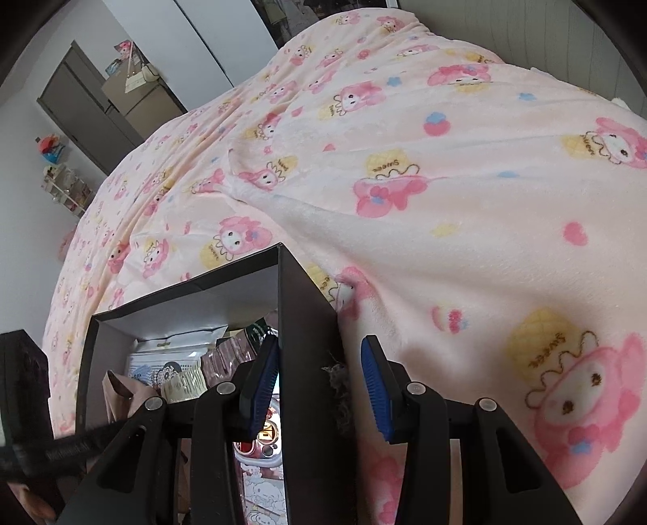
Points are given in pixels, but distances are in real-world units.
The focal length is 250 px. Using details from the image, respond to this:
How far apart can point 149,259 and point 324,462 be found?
1.437 ft

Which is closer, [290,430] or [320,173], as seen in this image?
[290,430]

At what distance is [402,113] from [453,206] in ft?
0.54

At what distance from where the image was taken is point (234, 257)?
279 millimetres

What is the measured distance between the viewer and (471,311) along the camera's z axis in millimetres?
129

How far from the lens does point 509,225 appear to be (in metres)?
0.12

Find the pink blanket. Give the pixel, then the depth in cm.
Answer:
[404, 182], 18.8 cm

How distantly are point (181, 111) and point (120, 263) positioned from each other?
5.310ft

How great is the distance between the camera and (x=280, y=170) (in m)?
0.33

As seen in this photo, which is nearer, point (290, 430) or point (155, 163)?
point (290, 430)

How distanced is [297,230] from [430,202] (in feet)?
0.42

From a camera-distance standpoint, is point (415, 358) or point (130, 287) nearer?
point (415, 358)

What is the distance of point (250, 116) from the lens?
0.47 metres

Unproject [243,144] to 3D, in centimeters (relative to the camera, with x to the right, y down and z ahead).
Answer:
(-14.8, -25.3, 41.5)

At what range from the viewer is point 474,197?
14.1 centimetres

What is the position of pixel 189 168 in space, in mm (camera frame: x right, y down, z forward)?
(-311, -257, 496)

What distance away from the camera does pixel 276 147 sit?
1.186ft

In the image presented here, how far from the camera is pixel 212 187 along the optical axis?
0.39 m
